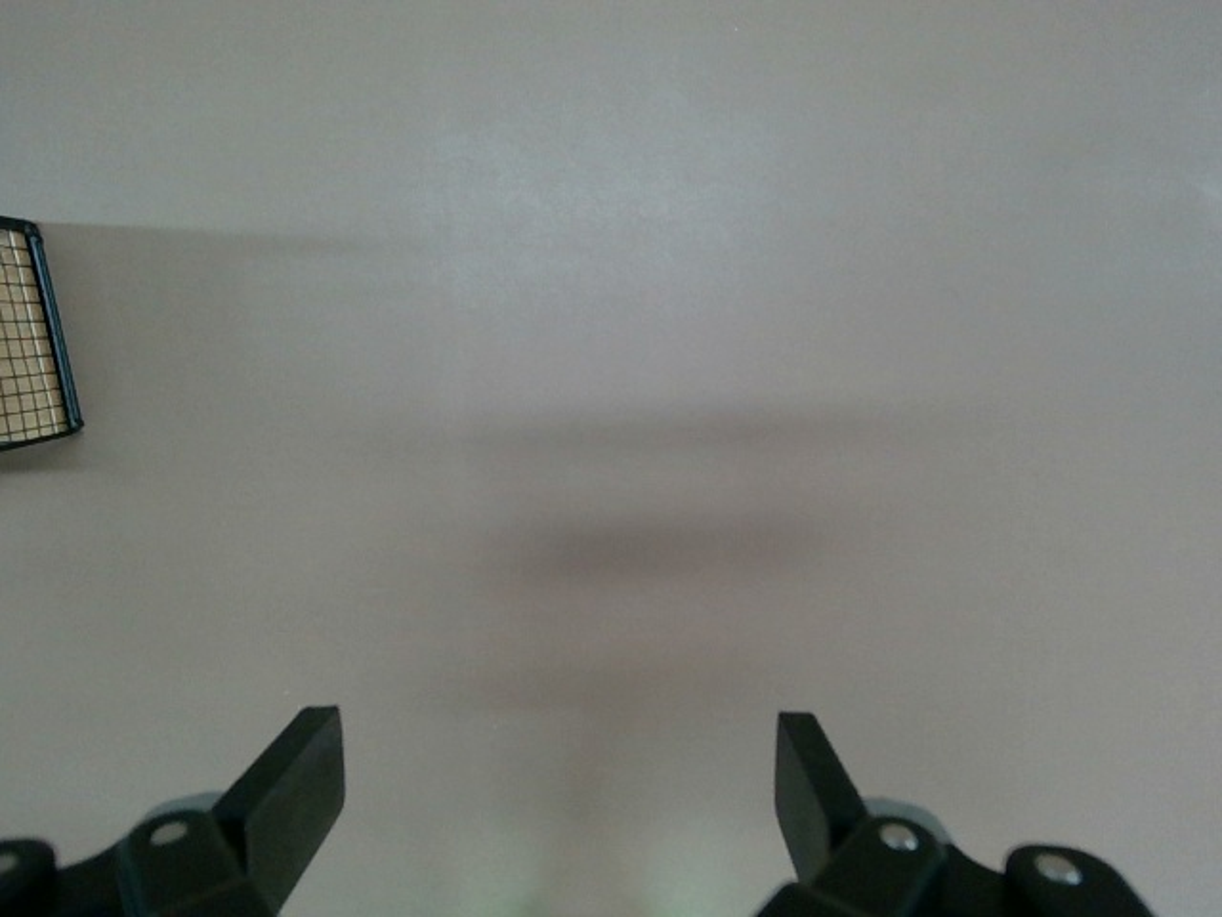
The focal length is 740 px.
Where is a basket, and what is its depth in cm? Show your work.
Pixel: (35, 337)
Opposite edges: (42, 237), (42, 442)
Span in pixels = 442 − 237 = 205 px
Actual span ≈ 15.2 cm
Depth = focal length × actual span / span in pixels = 740 × 15.2 / 205 = 54.9 cm
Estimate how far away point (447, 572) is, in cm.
59.7
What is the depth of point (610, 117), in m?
0.529
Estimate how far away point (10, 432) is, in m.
0.517
